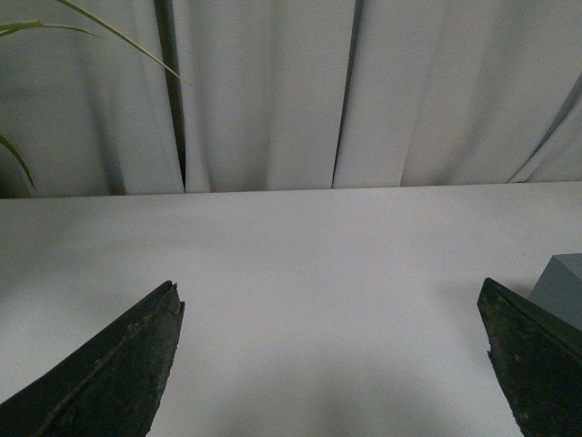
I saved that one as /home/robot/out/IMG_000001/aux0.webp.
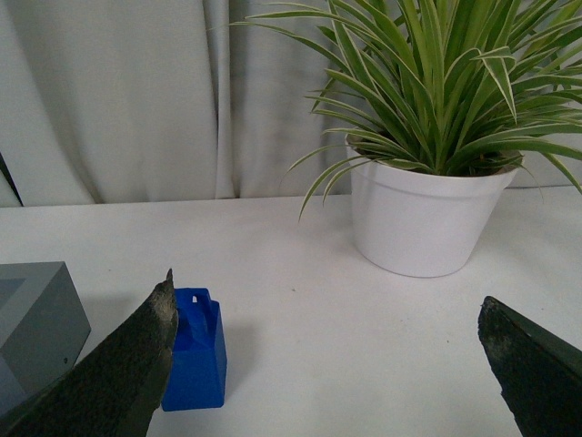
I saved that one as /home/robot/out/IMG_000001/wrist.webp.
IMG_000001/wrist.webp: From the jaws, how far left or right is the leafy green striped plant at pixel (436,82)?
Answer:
right by 11.9 cm
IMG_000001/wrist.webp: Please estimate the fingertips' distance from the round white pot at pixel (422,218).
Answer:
28.6 cm
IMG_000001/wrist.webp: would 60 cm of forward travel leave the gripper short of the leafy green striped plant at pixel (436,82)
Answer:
no
